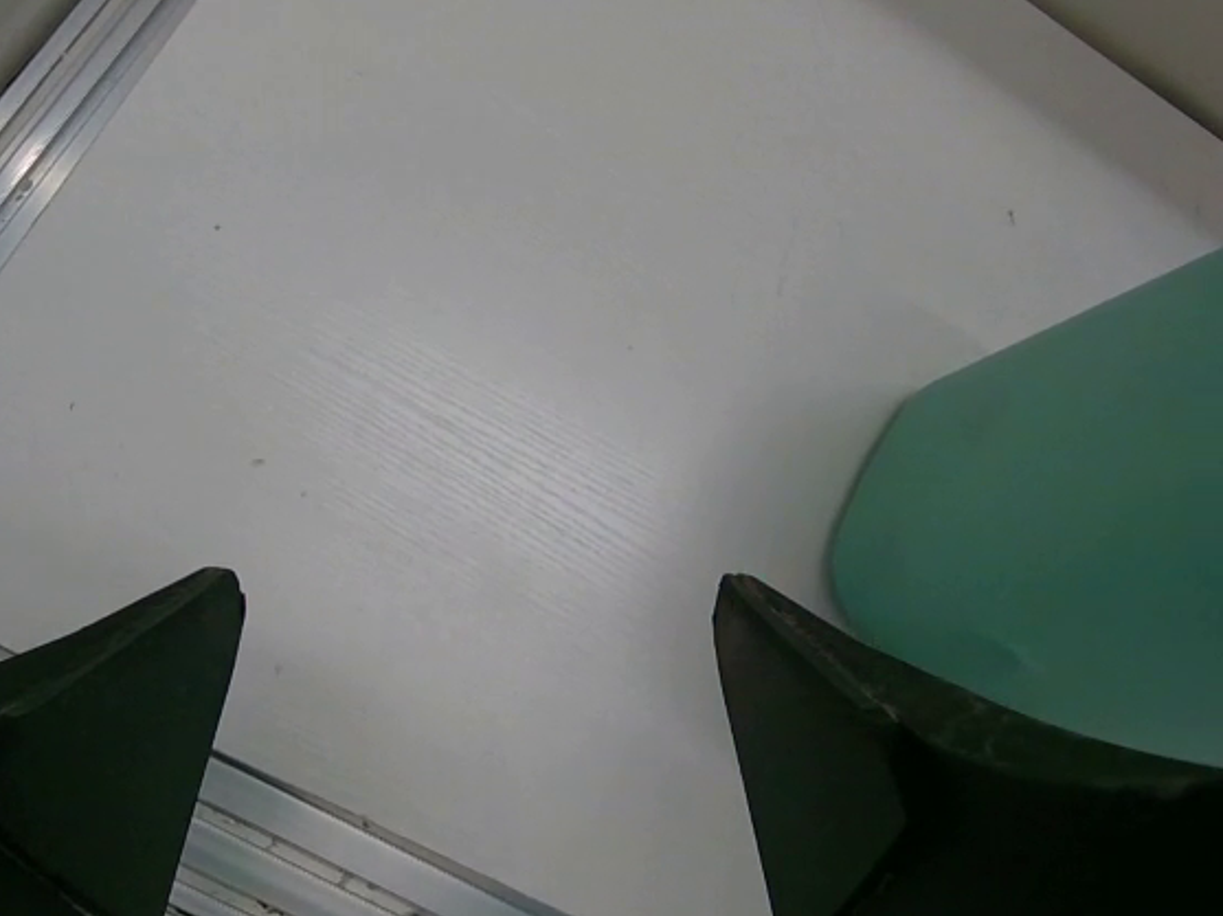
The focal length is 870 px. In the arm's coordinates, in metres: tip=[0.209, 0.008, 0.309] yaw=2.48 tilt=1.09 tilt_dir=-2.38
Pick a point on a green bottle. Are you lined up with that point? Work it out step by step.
Green bottle: at (1030, 539)
Going straight down, the gripper lands at: (329, 630)
Gap right in the image: about 0.274 m
Gap up in the image: about 0.037 m
Image right, in the arm's axes = (cos(yaw), sin(yaw)) = (cos(2.48), sin(2.48)) = (-0.789, 0.614)
Image up, in the arm's axes = (-sin(yaw), cos(yaw)) = (-0.614, -0.789)
Move = gap right * image right + gap up * image up = 0.274 * (-0.789, 0.614) + 0.037 * (-0.614, -0.789) = (-0.239, 0.139) m
Goal = tip + move = (0.209, 0.008) + (-0.239, 0.139) = (-0.030, 0.147) m
Distance to move = sqrt((-0.239)^2 + 0.139^2) = 0.276 m
Lined up (within 0.02 m)? 0.276 >= 0.02, so no
